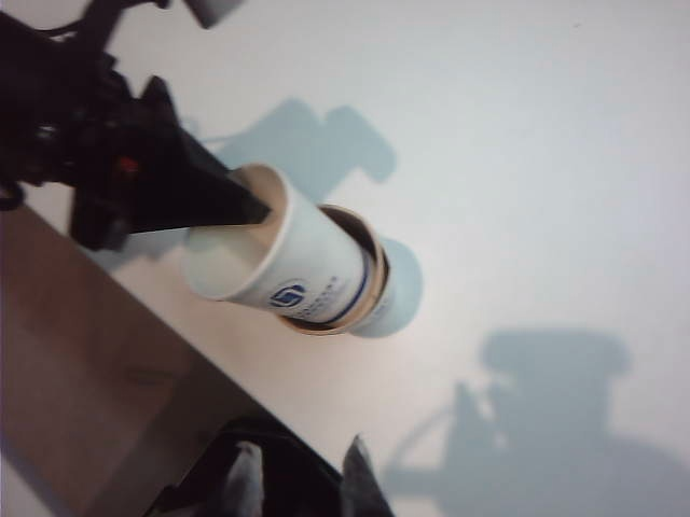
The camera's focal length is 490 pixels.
Question: How far back from the lens is the spot at pixel column 373, row 304 in inches?
Answer: 11.3

Question: Give the depth of the spot at pixel column 477, row 409 relative to the camera. Answer in inches.
Answer: 13.8

Question: Is the spot at pixel column 36, row 409 set back farther from the camera than the spot at pixel column 263, row 135?
Answer: yes

Question: whether the spot at pixel column 137, row 159 is farther from the viewer than the spot at pixel column 336, row 156
Answer: no

Question: What's the depth to the spot at pixel column 243, row 410 in inches?
Answer: 46.3

Question: distance the spot at pixel column 36, row 409 and the spot at pixel column 373, row 304
Answer in inches.
Answer: 55.5

Question: How long would a straight line from the spot at pixel column 243, row 410 to the spot at pixel column 263, row 135 be in inches?
Answer: 35.2

